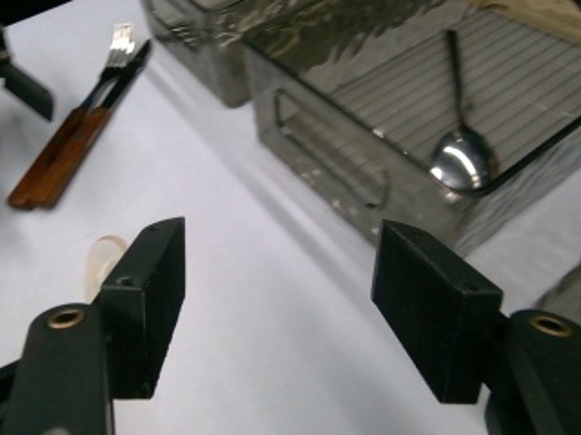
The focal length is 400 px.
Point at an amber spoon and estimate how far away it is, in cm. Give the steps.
Location: (102, 260)
Endpoints: (84, 286), (117, 236)
Apparent size = √((117 − 84)² + (286 − 236)²) = 60 px
Real size ≈ 3.5 cm
Depth = focal length × real size ÷ apparent size = 400 × 3.5 ÷ 60 = 23.3 cm
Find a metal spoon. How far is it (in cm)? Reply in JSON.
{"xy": [460, 154], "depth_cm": 23.5}
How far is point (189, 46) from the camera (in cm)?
30.2
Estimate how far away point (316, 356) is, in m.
0.188
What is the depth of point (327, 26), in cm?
25.2
